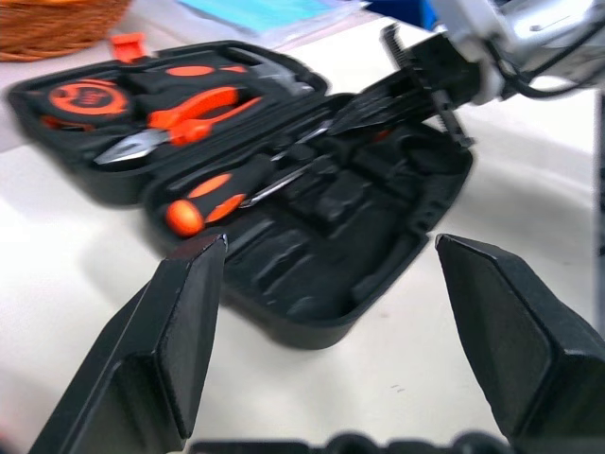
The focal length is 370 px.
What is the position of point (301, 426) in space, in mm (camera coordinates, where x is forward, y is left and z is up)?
(154, 0, -82)

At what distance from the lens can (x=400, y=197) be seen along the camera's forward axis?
257 mm

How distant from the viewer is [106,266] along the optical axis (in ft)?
0.63

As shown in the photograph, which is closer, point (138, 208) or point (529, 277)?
point (529, 277)

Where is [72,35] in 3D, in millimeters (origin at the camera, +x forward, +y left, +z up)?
(333, 207, 174)

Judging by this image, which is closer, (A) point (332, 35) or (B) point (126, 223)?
(B) point (126, 223)

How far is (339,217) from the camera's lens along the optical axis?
230 mm

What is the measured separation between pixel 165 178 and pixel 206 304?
14.8 centimetres

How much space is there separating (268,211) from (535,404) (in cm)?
17.7

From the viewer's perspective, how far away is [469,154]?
0.958ft

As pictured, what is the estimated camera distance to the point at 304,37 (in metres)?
0.52

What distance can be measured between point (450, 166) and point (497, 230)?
0.195 ft

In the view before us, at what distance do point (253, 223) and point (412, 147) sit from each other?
15.8 centimetres

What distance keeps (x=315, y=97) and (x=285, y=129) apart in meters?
0.06

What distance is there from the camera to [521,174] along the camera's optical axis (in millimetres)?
342

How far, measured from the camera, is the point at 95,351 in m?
0.06

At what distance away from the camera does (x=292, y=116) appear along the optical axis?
0.29 meters

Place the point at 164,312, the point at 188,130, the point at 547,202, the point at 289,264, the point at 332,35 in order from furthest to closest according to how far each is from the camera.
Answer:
1. the point at 332,35
2. the point at 547,202
3. the point at 188,130
4. the point at 289,264
5. the point at 164,312

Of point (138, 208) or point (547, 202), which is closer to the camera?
point (138, 208)

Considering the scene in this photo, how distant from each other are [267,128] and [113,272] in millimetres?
143

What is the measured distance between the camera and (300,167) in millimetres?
256

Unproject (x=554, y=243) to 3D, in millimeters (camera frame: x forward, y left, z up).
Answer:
(276, -188, -11)

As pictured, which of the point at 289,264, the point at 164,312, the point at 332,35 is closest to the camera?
the point at 164,312
